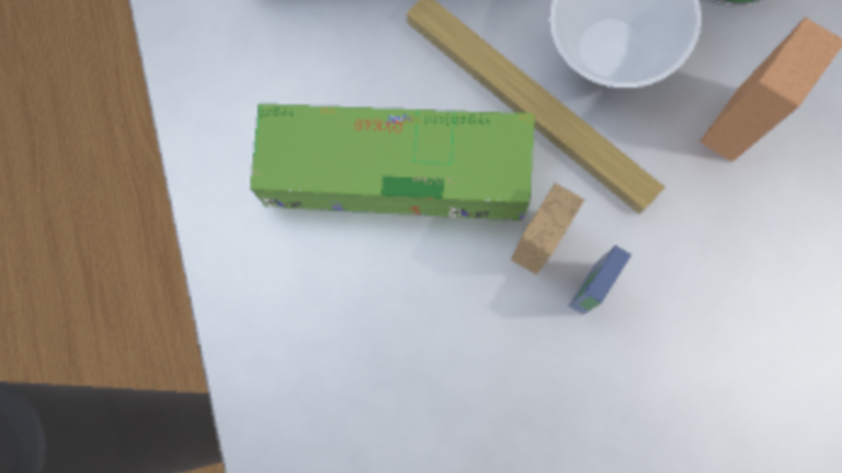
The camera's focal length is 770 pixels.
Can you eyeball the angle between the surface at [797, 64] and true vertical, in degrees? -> approx. 90°
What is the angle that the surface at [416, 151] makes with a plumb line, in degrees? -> approx. 90°
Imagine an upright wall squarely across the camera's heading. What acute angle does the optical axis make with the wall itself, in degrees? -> approx. 13°
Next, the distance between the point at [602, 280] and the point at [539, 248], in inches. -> approx. 1.6 in
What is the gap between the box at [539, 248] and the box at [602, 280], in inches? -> approx. 1.0 in
